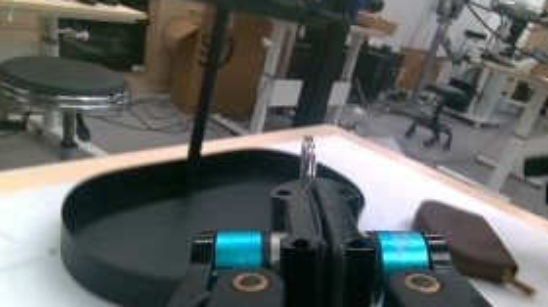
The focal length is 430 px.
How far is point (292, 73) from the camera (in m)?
2.484
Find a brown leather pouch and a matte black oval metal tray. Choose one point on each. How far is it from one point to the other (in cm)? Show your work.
Brown leather pouch: at (480, 257), depth ≈ 38.5 cm
Matte black oval metal tray: at (136, 214), depth ≈ 35.3 cm
Difference in the image plane ≈ 30.6 cm
Depth difference = 38.5 − 35.3 = 3.2 cm
Straight-line distance = √(difference in the image plane² + depth difference²) = √(30.6² + 3.2²) = 30.8 cm
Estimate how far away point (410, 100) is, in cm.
401.7
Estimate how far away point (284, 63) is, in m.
2.388
